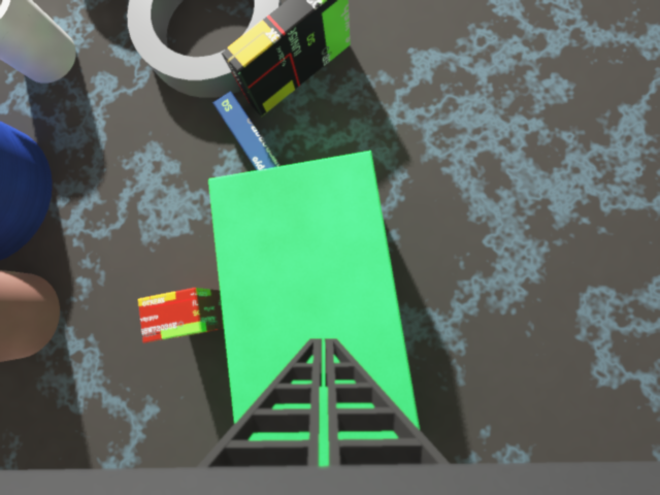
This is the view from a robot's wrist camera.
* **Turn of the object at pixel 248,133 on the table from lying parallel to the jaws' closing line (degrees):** 57
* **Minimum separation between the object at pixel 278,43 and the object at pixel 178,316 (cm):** 12.8
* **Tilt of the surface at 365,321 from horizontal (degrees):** 0
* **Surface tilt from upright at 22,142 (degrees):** 1
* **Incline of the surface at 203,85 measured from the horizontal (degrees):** 89
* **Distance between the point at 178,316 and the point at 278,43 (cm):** 17.0
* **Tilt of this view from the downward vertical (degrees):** 9
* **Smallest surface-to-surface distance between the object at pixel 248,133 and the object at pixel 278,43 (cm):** 0.7
